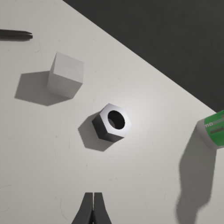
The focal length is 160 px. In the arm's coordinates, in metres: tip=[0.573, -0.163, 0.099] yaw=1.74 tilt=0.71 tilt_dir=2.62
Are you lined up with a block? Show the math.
Block: at (65, 75)
Spot straight below the gripper: (79, 207)
Offset right in the picture ≈ -0.033 m
Offset up in the picture ≈ 0.114 m
Picture right, in the arm's axes = (cos(yaw), sin(yaw)) = (cos(1.74), sin(1.74)) = (-0.168, 0.986)
Picture up, in the arm's axes = (-sin(yaw), cos(yaw)) = (-0.986, -0.168)
Move = offset right × picture right + offset up × picture up = -0.033 × (-0.168, 0.986) + 0.114 × (-0.986, -0.168) = (-0.107, -0.052) m
Goal = tip + move = (0.573, -0.163) + (-0.107, -0.052) = (0.466, -0.215) m
Length of the move = √((-0.107)² + (-0.052)²) = 0.119 m
Lined up (within 0.02 m)? 0.119 ≥ 0.02, so no
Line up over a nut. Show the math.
Nut: at (117, 120)
Spot straight below the gripper: (79, 207)
Offset right in the picture ≈ 0.043 m
Offset up in the picture ≈ 0.093 m
Picture right, in the arm's axes = (cos(yaw), sin(yaw)) = (cos(1.74), sin(1.74)) = (-0.168, 0.986)
Picture up, in the arm's axes = (-sin(yaw), cos(yaw)) = (-0.986, -0.168)
Move = offset right × picture right + offset up × picture up = 0.043 × (-0.168, 0.986) + 0.093 × (-0.986, -0.168) = (-0.099, 0.027) m
Goal = tip + move = (0.573, -0.163) + (-0.099, 0.027) = (0.474, -0.136) m
Length of the move = √((-0.099)² + 0.027²) = 0.103 m
Lined up to begin with (within 0.02 m)? 0.103 ≥ 0.02, so no
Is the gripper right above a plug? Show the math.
Plug: at (6, 34)
Spot straight below the gripper: (79, 207)
Offset right in the picture ≈ -0.097 m
Offset up in the picture ≈ 0.165 m
Picture right, in the arm's axes = (cos(yaw), sin(yaw)) = (cos(1.74), sin(1.74)) = (-0.168, 0.986)
Picture up, in the arm's axes = (-sin(yaw), cos(yaw)) = (-0.986, -0.168)
Move = offset right × picture right + offset up × picture up = -0.097 × (-0.168, 0.986) + 0.165 × (-0.986, -0.168) = (-0.146, -0.123) m
Goal = tip + move = (0.573, -0.163) + (-0.146, -0.123) = (0.427, -0.286) m
Length of the move = √((-0.146)² + (-0.123)²) = 0.191 m
Lined up (within 0.02 m)? 0.191 ≥ 0.02, so no
